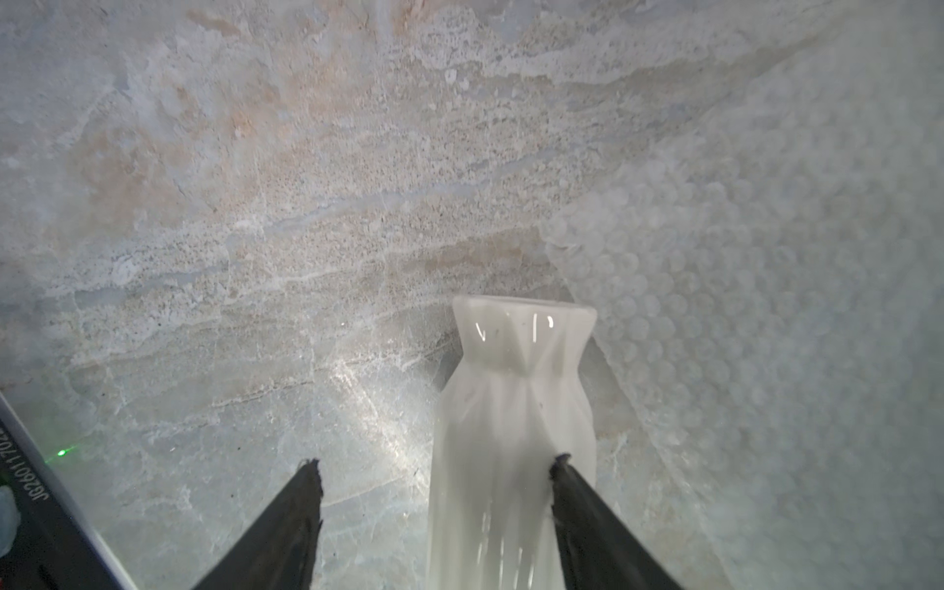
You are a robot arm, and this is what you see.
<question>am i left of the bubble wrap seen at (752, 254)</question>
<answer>Yes</answer>
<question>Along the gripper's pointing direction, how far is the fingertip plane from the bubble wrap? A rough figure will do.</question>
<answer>8 cm</answer>
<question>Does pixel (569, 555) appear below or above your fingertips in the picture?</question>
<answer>Below</answer>
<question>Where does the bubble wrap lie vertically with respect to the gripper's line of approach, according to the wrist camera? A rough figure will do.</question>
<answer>4 cm up</answer>
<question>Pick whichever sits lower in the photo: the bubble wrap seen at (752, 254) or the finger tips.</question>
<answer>The finger tips</answer>
